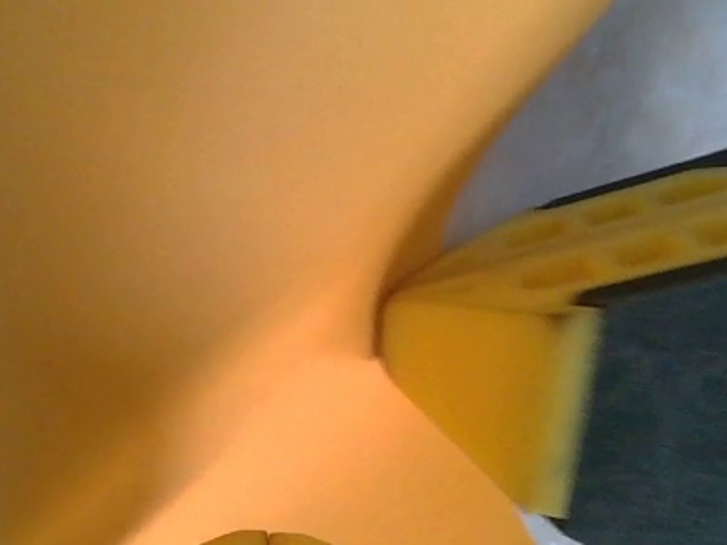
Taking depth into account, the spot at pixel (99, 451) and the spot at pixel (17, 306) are 0.023 meters apart.
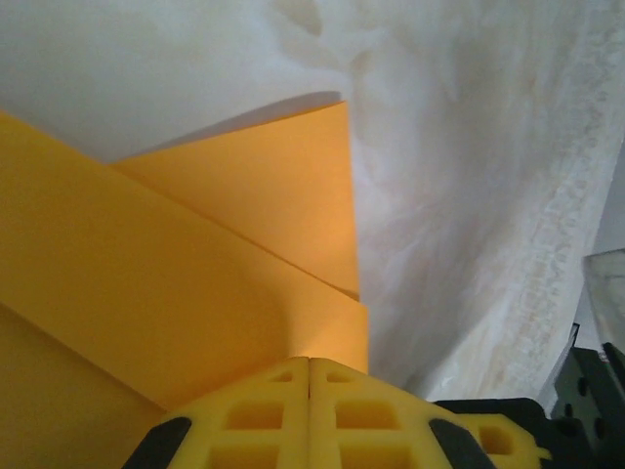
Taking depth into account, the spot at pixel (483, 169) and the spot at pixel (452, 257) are 0.040 meters apart.
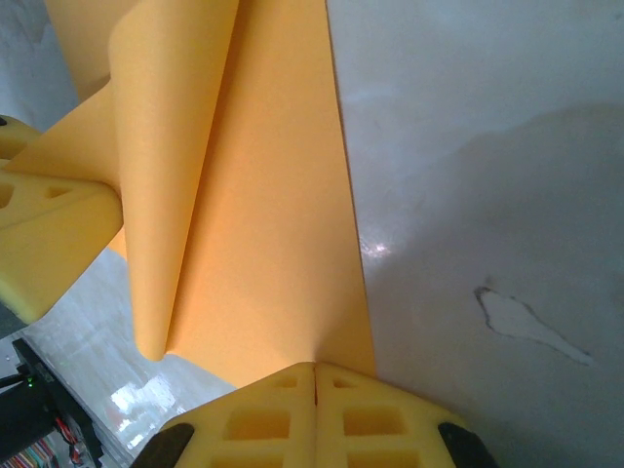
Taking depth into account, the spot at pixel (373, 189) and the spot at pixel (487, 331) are 0.029 meters apart.
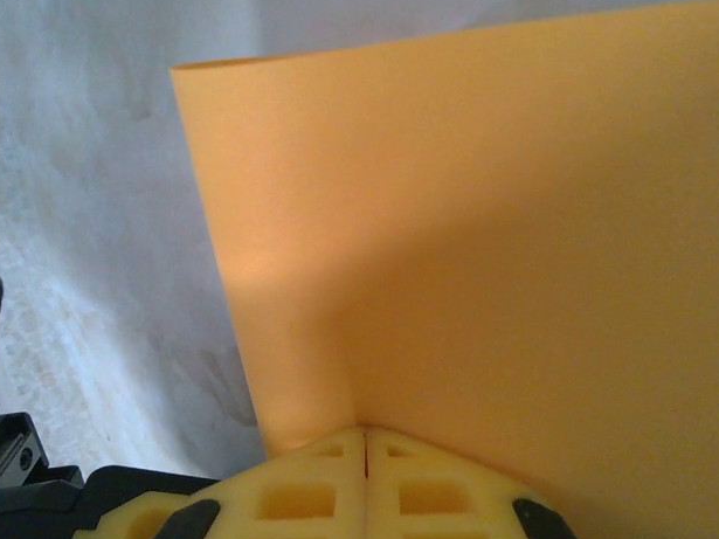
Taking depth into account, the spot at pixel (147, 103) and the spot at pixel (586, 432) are 0.119 meters apart.
